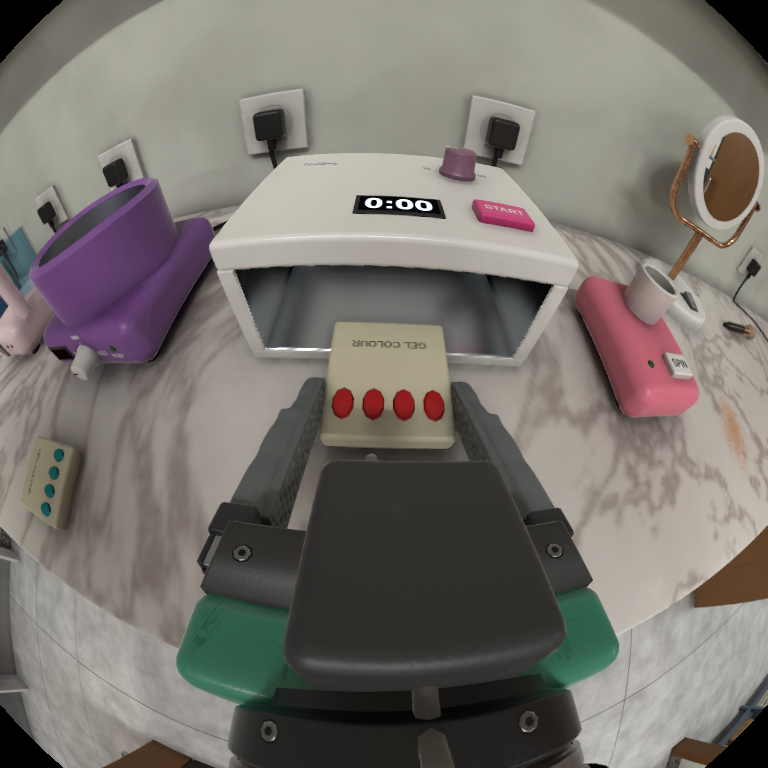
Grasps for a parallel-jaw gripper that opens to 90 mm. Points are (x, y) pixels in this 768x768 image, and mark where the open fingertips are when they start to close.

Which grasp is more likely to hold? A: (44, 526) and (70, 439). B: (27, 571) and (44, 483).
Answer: A

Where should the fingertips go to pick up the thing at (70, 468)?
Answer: [[40, 527], [66, 435]]

